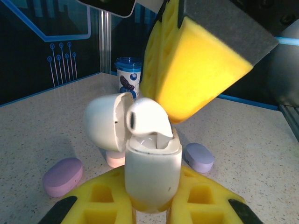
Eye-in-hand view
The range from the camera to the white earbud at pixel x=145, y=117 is 63 mm.
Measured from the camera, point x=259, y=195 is 279 mm away.
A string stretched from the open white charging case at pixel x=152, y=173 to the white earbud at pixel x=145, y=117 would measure 19 mm.
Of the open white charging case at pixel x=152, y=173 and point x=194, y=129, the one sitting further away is point x=194, y=129.
